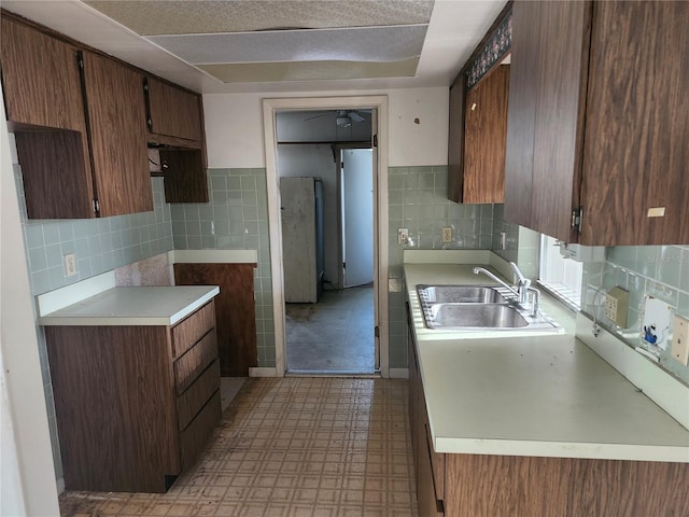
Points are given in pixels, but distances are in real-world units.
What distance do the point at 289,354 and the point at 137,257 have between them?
1615 mm

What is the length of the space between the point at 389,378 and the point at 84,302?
2.16 metres

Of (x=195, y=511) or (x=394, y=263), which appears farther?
(x=394, y=263)

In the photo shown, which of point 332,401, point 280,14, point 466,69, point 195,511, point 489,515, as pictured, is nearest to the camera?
point 489,515

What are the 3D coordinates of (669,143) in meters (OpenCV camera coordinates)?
(0.68, -0.24, 0.95)

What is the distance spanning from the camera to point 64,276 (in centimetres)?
229

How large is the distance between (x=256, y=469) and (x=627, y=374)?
74.0 inches

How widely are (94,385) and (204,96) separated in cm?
209

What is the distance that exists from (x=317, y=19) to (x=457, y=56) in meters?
0.91

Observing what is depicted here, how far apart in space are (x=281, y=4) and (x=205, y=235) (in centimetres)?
214

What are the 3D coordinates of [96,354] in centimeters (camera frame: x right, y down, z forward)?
(-117, 46, 213)

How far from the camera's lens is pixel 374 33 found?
1.92 meters

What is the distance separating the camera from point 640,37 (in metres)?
0.92

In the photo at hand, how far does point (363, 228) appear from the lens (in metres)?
6.27

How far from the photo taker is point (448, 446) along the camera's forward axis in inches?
43.1

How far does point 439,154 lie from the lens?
319cm

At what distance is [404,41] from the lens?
204 centimetres

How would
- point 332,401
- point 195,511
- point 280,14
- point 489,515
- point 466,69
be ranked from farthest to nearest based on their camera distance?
point 332,401 > point 466,69 > point 195,511 > point 280,14 > point 489,515

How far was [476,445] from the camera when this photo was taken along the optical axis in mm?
1085

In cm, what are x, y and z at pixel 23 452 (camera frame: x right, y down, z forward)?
(-43, 26, 60)

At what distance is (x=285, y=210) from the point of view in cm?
545

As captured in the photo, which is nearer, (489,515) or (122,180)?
(489,515)

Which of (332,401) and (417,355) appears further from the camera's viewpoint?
(332,401)
